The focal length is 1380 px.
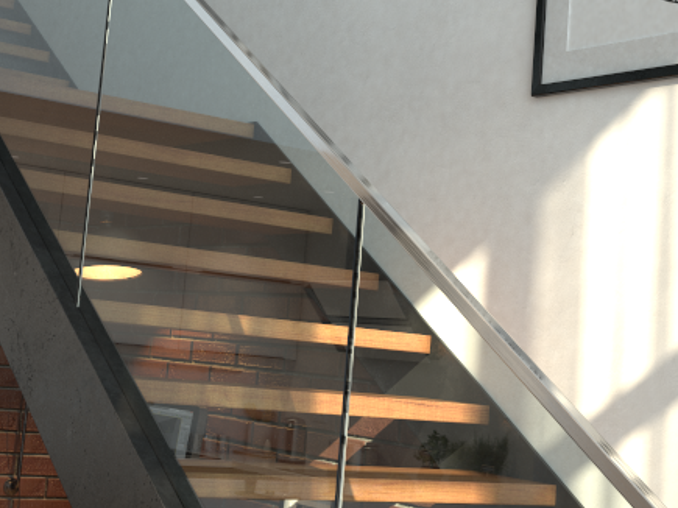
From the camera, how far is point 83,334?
3134 millimetres

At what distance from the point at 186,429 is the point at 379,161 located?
166 cm

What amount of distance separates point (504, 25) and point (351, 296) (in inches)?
66.7

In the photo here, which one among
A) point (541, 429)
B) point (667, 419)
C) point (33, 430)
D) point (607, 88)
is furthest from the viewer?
point (33, 430)

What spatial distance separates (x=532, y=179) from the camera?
12.2 ft

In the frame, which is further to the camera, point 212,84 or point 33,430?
point 33,430

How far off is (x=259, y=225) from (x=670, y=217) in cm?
117

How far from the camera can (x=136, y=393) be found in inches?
117

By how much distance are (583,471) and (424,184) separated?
2.18 metres

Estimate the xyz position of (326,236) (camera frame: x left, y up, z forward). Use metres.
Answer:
(0.02, 0.03, 2.48)

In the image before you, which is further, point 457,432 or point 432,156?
point 432,156

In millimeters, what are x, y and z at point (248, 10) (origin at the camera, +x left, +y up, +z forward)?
(327, 885, 4962)

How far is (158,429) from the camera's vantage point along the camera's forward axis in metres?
2.87

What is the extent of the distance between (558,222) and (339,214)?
51.5 inches

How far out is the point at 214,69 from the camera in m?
2.86

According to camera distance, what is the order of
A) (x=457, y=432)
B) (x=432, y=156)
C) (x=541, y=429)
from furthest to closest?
(x=432, y=156) > (x=457, y=432) > (x=541, y=429)

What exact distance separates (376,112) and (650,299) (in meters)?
1.24

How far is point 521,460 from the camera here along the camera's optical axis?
2.05 meters

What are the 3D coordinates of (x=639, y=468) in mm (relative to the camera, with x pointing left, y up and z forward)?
(-703, -499, 3356)

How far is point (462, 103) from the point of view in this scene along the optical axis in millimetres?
3984

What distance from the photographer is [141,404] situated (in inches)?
116

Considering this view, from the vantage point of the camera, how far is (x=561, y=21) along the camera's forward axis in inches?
145

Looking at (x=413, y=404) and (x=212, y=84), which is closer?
(x=413, y=404)
